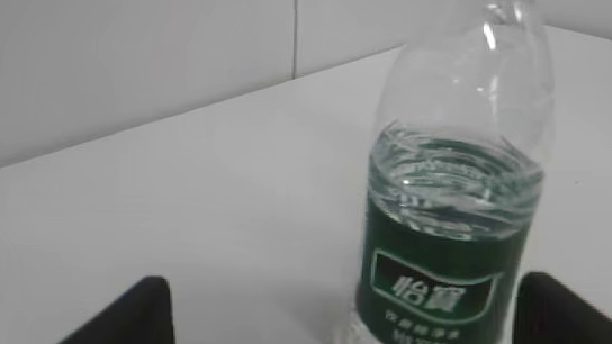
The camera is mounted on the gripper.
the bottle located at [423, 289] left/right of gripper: right
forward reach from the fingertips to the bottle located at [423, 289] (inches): 2
